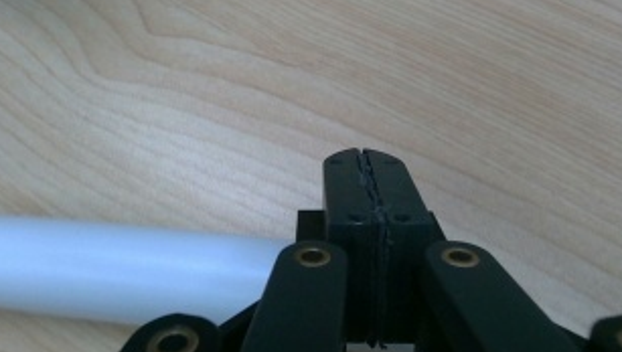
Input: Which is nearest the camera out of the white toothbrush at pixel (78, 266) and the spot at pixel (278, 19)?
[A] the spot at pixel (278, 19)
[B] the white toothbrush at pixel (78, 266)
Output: B
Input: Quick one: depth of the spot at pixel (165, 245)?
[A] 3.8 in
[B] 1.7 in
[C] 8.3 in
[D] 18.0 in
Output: A
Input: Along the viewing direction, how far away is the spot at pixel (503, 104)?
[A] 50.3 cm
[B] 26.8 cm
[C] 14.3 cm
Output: C
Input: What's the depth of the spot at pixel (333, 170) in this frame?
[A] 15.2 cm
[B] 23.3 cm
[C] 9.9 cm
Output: C
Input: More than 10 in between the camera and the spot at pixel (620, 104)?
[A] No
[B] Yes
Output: A
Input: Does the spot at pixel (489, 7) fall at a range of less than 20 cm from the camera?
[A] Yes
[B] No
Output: A
